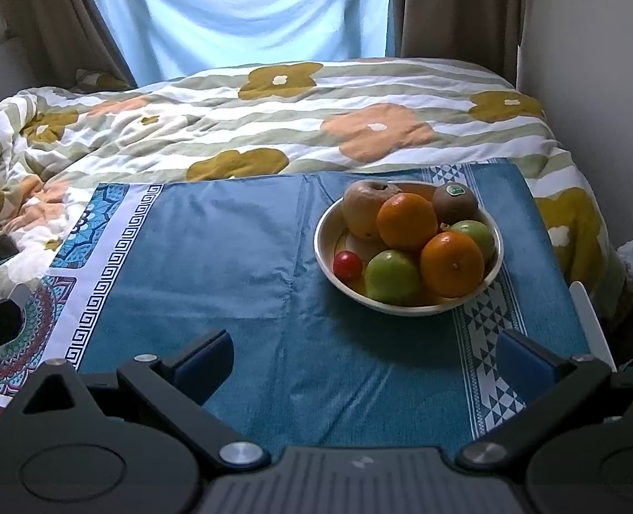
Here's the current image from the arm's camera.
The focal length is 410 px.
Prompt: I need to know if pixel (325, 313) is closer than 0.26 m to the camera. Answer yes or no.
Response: No

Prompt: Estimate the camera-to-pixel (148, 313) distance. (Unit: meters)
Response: 0.45

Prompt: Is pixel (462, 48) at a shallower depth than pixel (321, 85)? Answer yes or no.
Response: No

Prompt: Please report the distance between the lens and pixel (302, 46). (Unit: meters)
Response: 1.67

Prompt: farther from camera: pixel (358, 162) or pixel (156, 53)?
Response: pixel (156, 53)

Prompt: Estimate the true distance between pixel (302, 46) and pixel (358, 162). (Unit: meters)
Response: 1.01

